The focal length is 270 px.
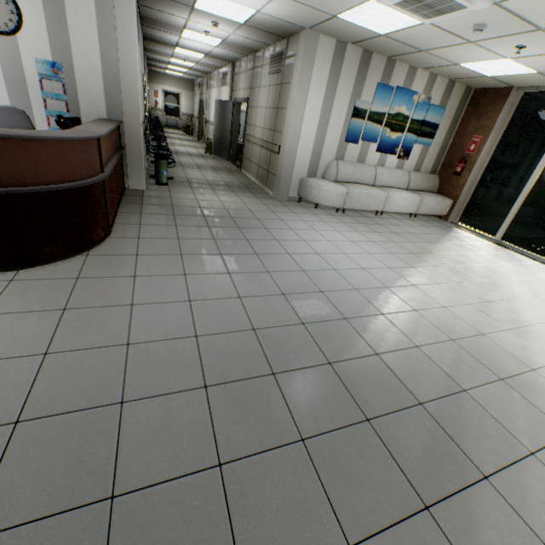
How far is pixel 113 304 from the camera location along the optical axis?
2.42 m

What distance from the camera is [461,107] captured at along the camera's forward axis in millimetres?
7293

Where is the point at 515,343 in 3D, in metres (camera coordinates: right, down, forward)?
(2.63, 0.77, 2.95)

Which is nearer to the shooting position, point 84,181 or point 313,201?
point 84,181

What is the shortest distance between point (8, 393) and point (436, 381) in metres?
2.99

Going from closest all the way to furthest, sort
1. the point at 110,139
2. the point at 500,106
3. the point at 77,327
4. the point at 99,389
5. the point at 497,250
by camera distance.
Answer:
1. the point at 99,389
2. the point at 77,327
3. the point at 110,139
4. the point at 497,250
5. the point at 500,106

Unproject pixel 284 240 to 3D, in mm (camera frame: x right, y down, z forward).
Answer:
(202, -522, 4453)

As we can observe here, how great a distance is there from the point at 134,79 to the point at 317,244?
4.24 meters

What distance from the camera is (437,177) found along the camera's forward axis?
26.4 feet

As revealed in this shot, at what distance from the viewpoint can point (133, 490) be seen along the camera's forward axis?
1.30 meters

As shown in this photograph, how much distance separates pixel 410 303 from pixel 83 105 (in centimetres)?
604

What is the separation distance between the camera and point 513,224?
6.60 meters

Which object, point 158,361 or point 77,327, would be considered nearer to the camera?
point 158,361

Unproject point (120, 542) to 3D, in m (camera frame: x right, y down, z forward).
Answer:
(-0.64, 1.13, 1.14)

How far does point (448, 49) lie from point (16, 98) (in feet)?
24.1

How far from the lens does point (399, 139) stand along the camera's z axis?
7098 millimetres

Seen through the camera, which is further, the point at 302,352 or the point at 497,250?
the point at 497,250

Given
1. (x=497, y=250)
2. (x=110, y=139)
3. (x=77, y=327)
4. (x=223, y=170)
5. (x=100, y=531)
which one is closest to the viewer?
(x=100, y=531)

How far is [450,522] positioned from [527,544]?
38 centimetres

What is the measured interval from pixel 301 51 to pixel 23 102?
4970mm

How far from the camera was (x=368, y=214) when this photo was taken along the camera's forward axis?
7.07 meters

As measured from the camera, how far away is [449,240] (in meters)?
6.15

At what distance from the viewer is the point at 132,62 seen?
4578mm
